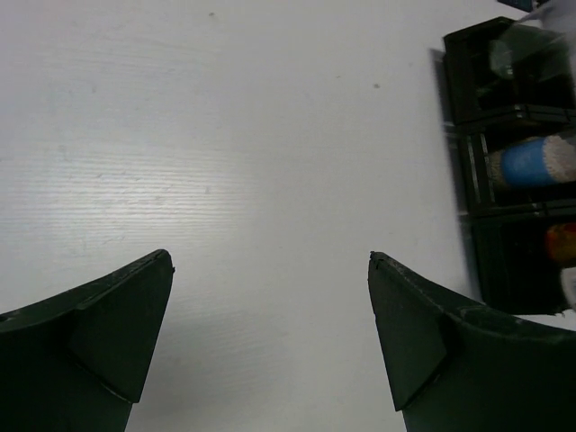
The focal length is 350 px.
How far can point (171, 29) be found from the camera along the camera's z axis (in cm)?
33.1

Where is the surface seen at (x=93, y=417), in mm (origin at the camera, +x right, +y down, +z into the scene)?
(-49, 51, 91)

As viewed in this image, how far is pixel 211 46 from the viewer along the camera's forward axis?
0.346 m

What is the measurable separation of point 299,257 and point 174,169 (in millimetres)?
147

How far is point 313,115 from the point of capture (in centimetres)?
38.6

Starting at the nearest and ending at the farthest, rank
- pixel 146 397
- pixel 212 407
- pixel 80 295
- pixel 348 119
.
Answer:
pixel 80 295 → pixel 146 397 → pixel 212 407 → pixel 348 119

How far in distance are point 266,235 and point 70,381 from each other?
269 millimetres

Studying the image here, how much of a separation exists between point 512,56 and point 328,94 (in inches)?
10.32

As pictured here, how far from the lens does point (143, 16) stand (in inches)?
12.66

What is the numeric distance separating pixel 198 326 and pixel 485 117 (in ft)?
1.344

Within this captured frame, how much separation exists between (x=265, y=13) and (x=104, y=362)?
0.384m

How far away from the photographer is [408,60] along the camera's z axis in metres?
0.461

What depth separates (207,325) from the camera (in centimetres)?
31.1

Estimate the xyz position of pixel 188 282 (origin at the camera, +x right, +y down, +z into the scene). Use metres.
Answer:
(-0.081, 0.055, 0.309)

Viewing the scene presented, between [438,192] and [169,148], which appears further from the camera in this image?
[438,192]

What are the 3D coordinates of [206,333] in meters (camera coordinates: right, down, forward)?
(-0.066, 0.100, 0.310)

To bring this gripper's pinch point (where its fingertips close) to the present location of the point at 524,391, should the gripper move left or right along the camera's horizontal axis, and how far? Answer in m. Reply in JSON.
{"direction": "right", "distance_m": 0.044}

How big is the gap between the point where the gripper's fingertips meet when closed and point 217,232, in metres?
0.184

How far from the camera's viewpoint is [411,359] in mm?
98

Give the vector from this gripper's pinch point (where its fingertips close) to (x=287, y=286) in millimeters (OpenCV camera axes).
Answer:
(12, 49, 198)

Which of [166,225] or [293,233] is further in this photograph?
[293,233]

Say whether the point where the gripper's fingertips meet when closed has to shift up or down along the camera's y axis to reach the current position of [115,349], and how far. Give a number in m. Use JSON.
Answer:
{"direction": "down", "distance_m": 0.021}

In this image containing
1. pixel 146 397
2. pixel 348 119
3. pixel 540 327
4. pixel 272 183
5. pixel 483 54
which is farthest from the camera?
pixel 483 54

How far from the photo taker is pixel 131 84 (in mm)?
310

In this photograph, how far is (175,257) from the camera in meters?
0.307

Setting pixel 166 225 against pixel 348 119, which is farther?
pixel 348 119

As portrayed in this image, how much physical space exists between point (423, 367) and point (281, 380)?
272 mm
